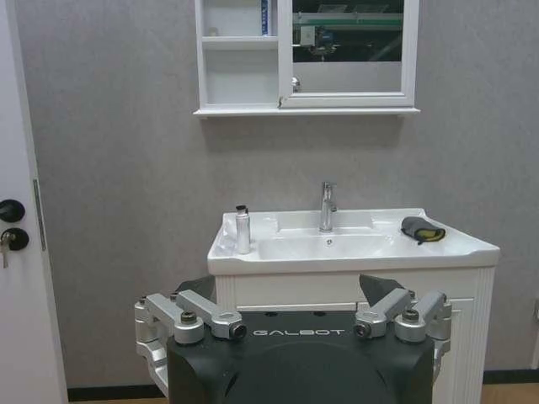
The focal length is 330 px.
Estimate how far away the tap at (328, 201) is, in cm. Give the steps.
Physical size ~ 18.7 cm
Edge pixels: (327, 232), (330, 183)
Apparent size = sqrt((330 - 327)**2 + (232 - 183)**2) = 49 px
Distance from the camera = focal length * physical size / apparent size = 330 * 18.7 / 49 = 125.9 cm
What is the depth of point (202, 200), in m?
1.294
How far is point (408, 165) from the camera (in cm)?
130.2
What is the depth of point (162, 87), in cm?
121.0
